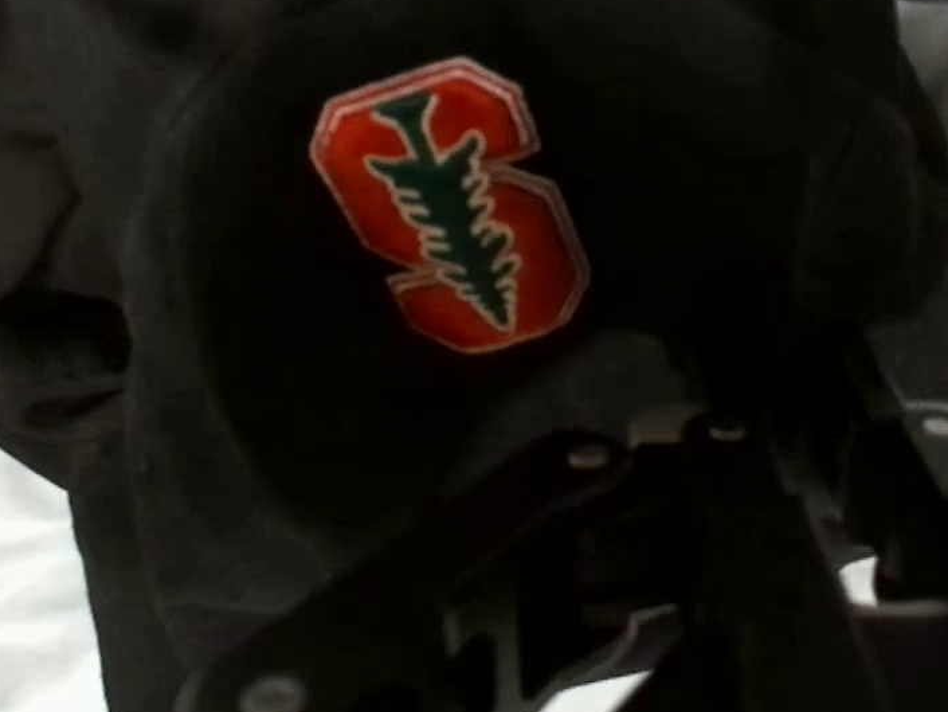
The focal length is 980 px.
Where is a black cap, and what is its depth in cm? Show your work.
Location: (447, 212)
Opposite edges: (133, 371), (902, 115)
Size in pixels = √((902 − 133)² + (371 − 115)²) = 810 px
Actual size ≈ 12.7 cm
Depth = focal length × actual size ÷ size in pixels = 980 × 12.7 ÷ 810 = 15.4 cm
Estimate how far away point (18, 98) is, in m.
0.190
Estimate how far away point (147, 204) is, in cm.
14.9
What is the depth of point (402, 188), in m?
0.149
